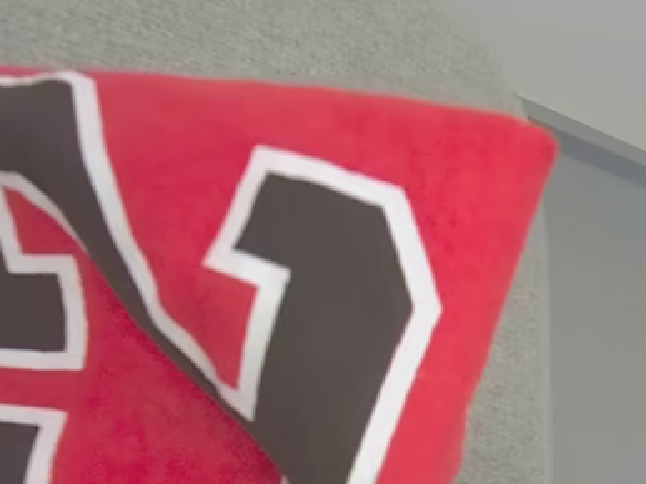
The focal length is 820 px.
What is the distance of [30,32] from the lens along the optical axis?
268 millimetres

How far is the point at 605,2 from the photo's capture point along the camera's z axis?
2.294 ft

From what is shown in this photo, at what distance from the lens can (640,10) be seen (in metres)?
0.694

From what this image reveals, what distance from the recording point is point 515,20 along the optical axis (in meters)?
0.731

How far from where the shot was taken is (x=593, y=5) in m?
0.703
